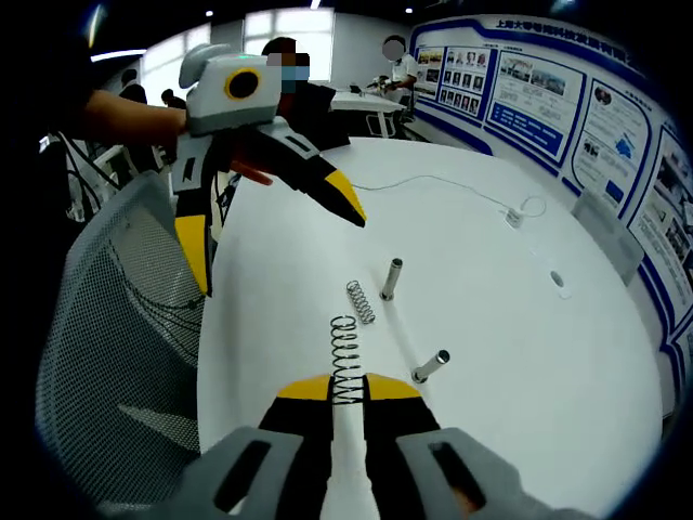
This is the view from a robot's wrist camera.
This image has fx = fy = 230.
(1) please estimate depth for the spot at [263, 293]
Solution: 10.1 inches
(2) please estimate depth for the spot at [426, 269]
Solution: 11.9 inches
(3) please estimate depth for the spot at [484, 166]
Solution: 27.1 inches
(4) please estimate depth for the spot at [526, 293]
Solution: 11.3 inches
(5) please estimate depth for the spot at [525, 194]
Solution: 23.0 inches
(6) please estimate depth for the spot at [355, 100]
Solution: 68.4 inches
